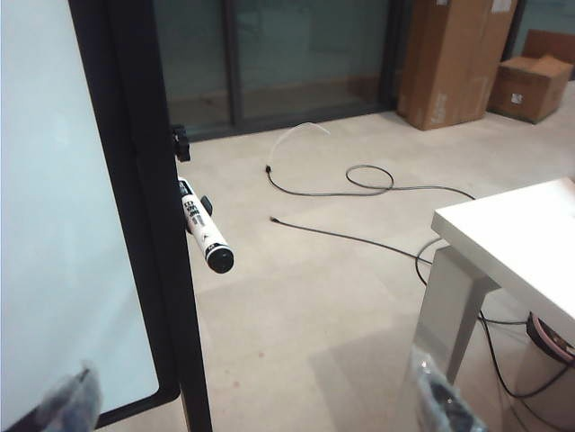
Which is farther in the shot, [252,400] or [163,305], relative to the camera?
[252,400]

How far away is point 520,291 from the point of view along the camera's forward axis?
368 millimetres

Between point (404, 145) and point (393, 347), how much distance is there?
59.23 inches

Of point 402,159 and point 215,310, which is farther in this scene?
point 402,159

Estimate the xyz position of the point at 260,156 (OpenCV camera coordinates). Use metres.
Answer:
(-0.174, -0.322, 2.239)

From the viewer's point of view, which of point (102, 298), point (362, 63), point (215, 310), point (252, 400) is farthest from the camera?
point (362, 63)

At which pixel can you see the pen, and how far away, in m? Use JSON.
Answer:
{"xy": [206, 237], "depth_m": 0.237}

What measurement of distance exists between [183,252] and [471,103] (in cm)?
273.0

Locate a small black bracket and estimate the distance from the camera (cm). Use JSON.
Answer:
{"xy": [181, 143], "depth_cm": 24.3}

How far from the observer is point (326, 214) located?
1.776 metres

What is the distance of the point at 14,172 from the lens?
0.710ft

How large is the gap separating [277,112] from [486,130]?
4.454ft

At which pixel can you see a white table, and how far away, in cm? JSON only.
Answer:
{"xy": [511, 238], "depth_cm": 41.0}

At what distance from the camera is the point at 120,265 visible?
0.888ft

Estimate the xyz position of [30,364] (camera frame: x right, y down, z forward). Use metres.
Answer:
(-0.179, 0.102, 0.280)

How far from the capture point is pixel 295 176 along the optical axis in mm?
2053

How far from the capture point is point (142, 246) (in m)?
0.265

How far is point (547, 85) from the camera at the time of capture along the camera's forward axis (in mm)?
2637

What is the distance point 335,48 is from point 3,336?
2448 mm

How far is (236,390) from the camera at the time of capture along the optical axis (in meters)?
1.068
